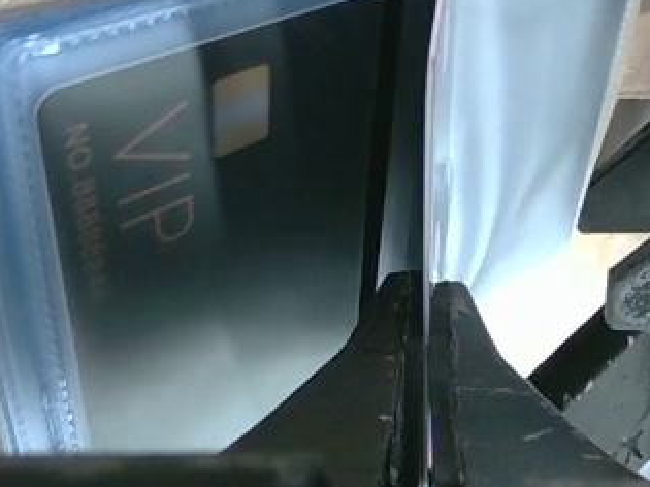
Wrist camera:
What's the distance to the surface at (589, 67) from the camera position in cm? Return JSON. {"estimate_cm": 18.0}
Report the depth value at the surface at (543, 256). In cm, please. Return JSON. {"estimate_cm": 20.9}
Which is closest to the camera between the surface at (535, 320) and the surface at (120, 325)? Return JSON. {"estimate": "surface at (120, 325)"}
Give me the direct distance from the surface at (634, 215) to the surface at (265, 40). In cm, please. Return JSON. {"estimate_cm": 12.9}
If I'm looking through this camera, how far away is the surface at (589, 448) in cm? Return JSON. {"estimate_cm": 7.6}
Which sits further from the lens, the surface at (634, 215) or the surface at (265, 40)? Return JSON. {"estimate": "surface at (634, 215)"}
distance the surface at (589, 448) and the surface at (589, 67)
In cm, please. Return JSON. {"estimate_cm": 12.2}
